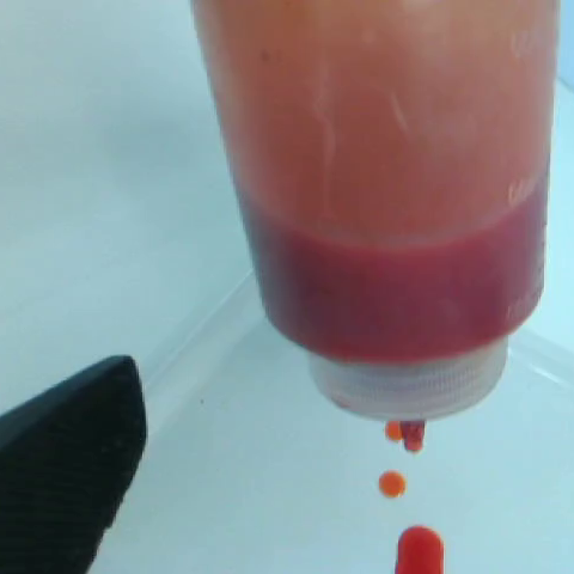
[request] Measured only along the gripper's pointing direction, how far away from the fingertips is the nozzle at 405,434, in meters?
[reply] 0.114m.
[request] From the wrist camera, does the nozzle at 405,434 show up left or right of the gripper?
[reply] Right.
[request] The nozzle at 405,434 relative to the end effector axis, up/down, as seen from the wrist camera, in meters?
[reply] Down 0.086m.
